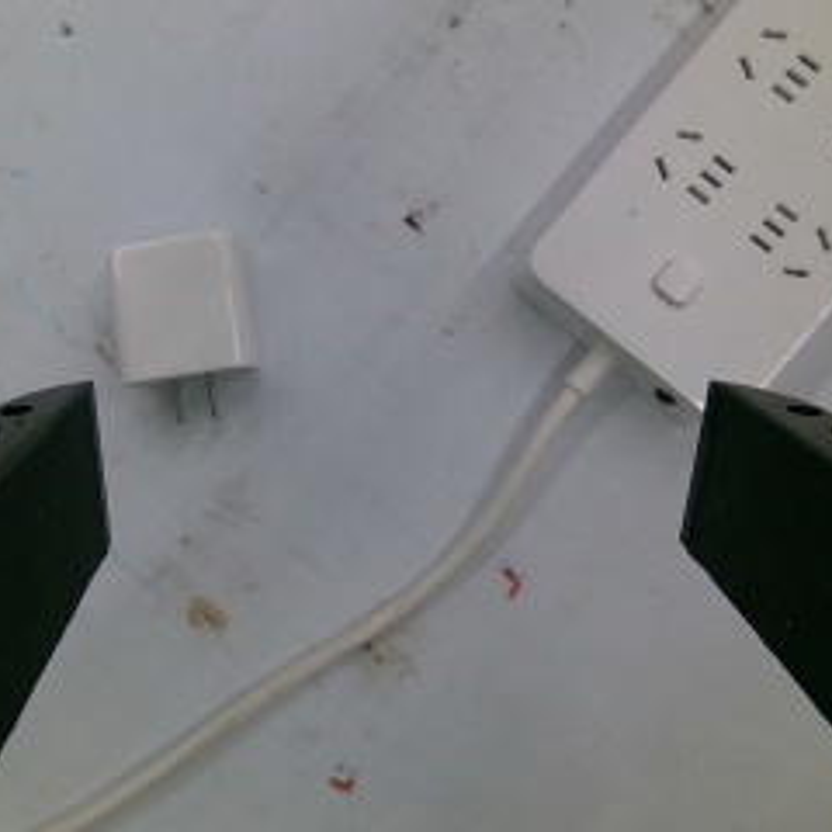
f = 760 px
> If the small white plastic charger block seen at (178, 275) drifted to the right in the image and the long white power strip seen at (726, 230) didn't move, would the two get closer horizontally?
yes
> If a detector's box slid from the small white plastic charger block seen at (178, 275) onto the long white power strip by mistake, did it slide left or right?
right
